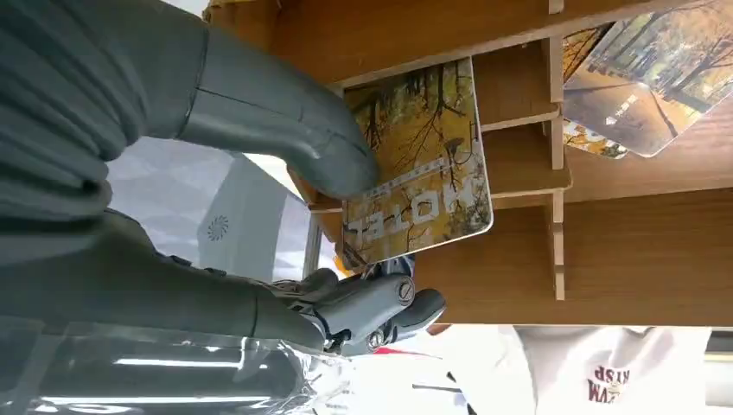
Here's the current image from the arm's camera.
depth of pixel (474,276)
8.1in.
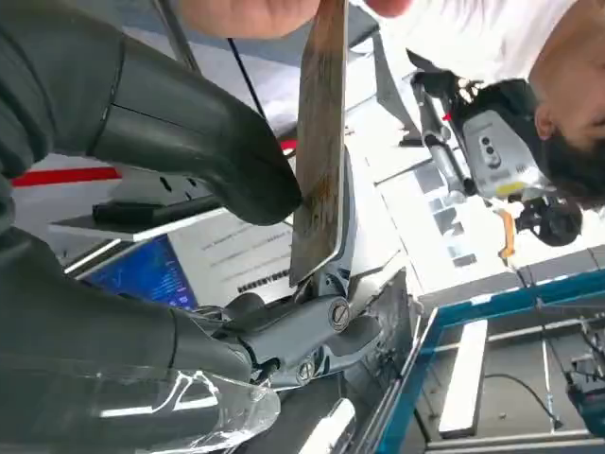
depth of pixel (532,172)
62.5in.
